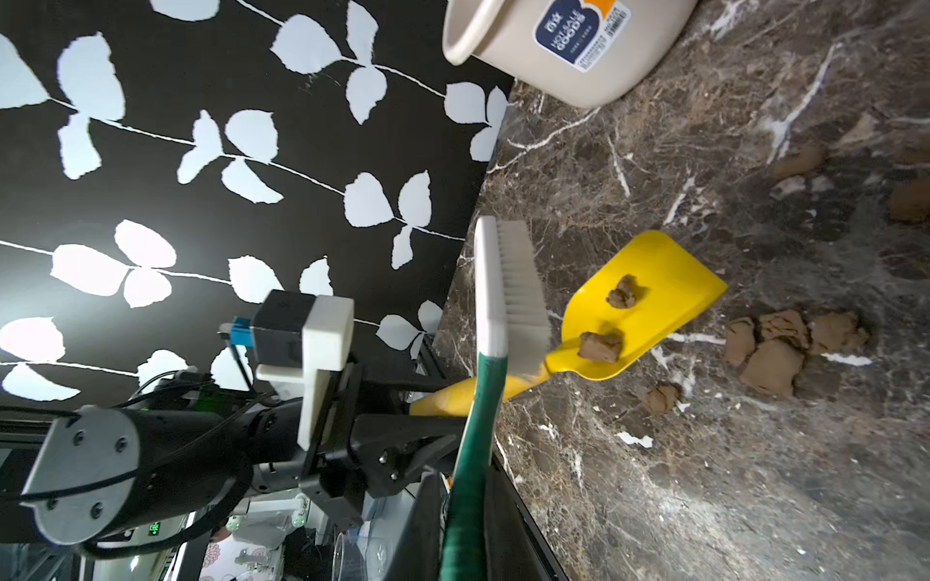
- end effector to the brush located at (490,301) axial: 5.3 centimeters
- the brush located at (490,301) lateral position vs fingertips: 1.1 centimeters right
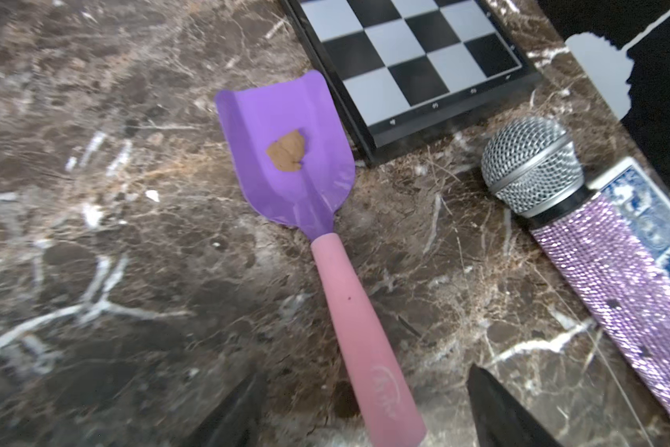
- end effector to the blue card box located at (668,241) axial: 9.3 centimeters
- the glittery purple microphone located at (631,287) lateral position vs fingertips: 14.3 centimeters right
